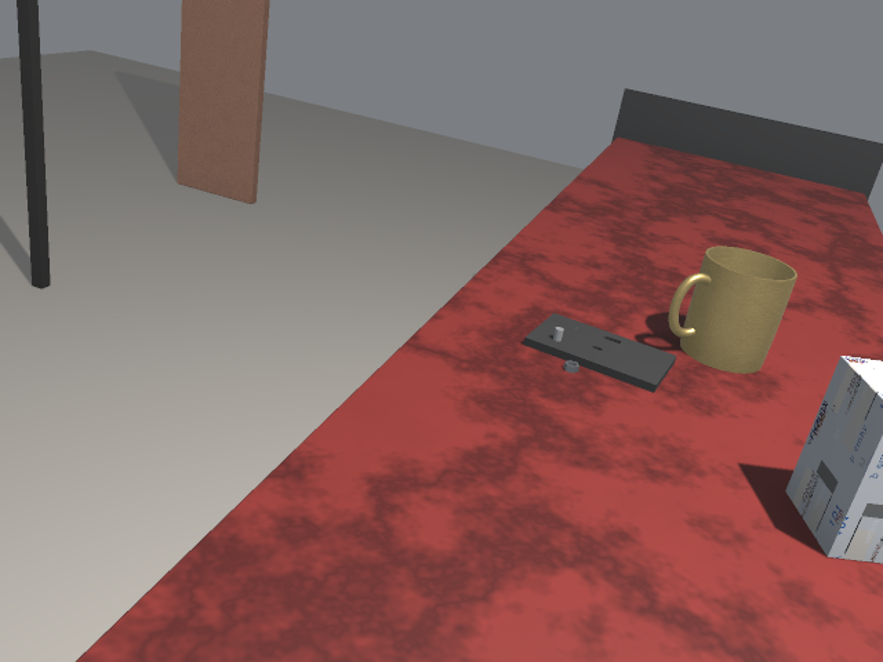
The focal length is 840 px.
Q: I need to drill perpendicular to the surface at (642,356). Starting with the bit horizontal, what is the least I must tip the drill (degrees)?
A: 90 deg.
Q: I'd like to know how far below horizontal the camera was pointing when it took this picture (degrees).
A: 25 deg.
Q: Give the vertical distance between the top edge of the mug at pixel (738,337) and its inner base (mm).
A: 103 mm.
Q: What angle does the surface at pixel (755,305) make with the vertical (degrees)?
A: 0 deg.
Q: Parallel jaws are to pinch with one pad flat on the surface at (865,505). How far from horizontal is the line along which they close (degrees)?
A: 0 deg.
